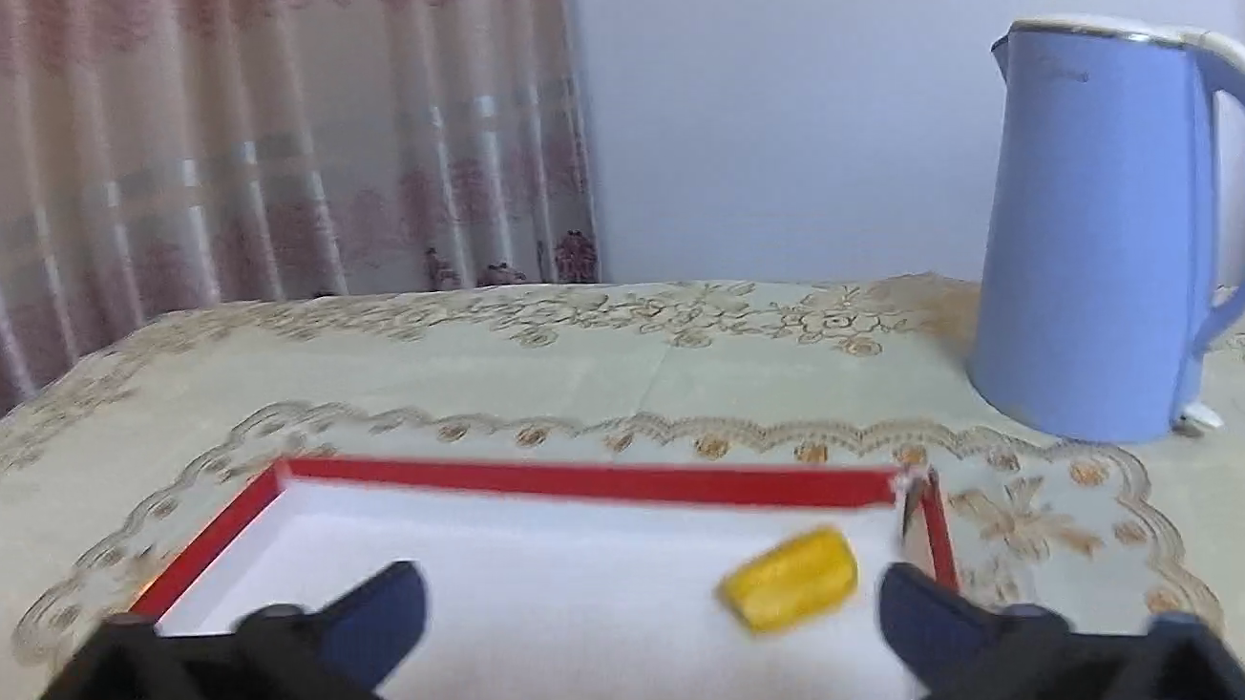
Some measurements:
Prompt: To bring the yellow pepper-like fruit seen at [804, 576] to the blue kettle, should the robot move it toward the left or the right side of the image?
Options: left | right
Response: right

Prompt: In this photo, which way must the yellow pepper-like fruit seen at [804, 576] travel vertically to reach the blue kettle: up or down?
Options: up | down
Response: up

